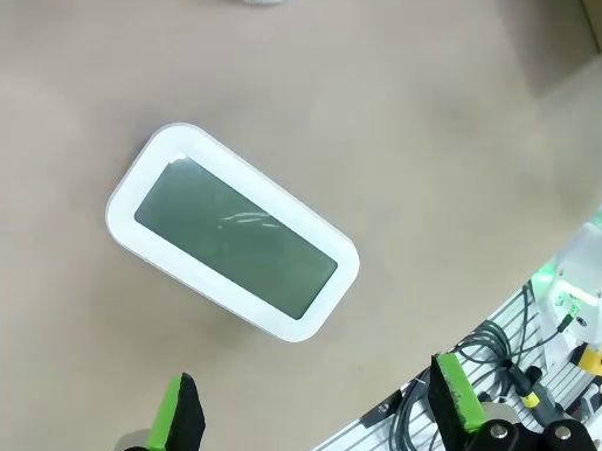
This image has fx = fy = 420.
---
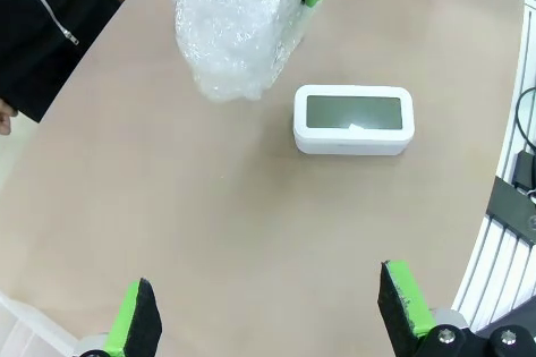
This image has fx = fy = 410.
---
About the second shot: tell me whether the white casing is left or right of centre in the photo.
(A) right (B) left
A
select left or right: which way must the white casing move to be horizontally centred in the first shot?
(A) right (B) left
A
